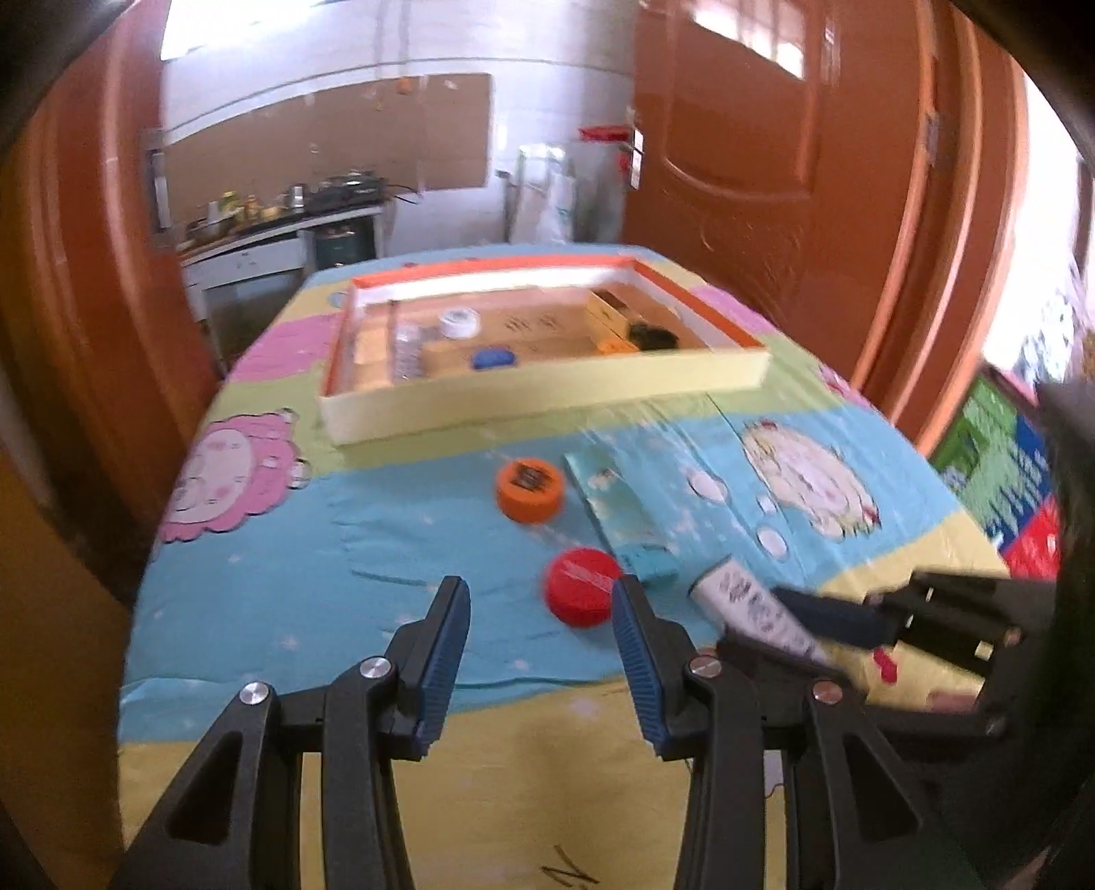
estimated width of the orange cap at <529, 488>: 3.0 centimeters
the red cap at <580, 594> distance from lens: 14.6 centimeters
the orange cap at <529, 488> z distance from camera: 18.3 centimeters
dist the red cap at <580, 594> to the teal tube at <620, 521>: 4.9 centimeters
